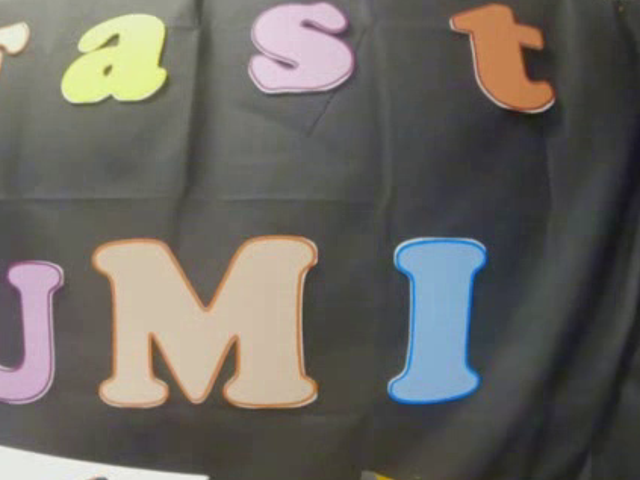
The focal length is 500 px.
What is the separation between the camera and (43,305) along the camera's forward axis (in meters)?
0.73

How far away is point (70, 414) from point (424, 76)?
0.92 metres

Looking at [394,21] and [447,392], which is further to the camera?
[394,21]

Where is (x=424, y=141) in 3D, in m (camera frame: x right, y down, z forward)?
(0.179, -0.188, 0.794)

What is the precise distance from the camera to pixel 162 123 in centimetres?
79.5

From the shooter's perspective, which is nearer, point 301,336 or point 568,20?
point 301,336

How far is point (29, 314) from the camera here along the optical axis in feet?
2.38

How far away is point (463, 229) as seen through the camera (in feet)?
2.54

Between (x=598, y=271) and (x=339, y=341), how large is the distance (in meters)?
0.49

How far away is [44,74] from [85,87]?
115 mm

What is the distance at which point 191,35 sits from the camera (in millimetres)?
836

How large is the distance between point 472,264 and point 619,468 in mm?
540

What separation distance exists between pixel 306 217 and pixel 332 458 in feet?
1.46

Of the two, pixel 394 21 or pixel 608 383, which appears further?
pixel 394 21

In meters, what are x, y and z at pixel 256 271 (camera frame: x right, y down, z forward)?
(-0.098, 0.056, 0.749)

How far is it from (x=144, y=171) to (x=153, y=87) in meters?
0.19

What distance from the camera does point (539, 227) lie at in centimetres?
78.3

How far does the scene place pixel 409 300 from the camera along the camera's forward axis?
0.75 meters

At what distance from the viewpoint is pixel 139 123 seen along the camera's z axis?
0.80 metres

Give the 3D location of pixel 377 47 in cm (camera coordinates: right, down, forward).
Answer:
(11.8, -40.0, 82.9)

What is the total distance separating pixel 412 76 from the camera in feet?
2.68
